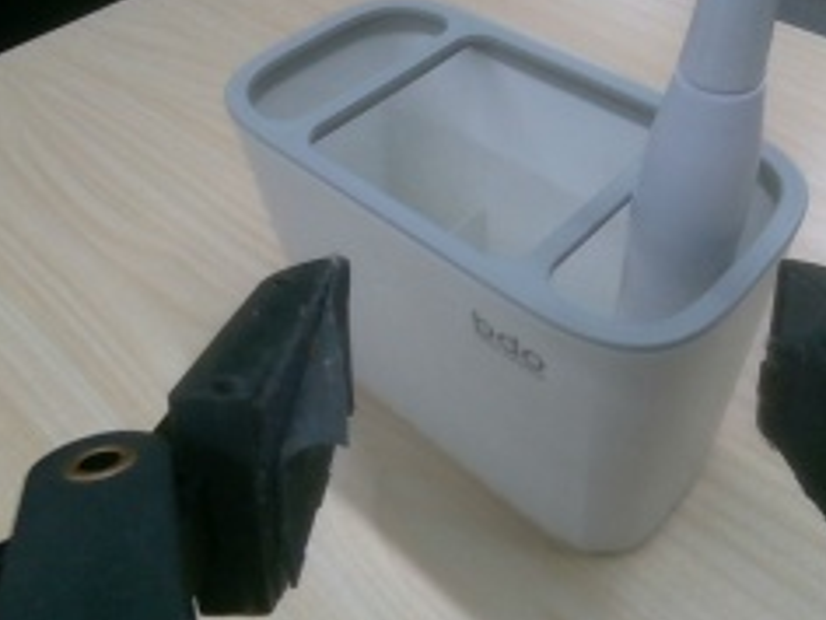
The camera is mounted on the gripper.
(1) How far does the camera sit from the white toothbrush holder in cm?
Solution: Approx. 27.1 centimeters.
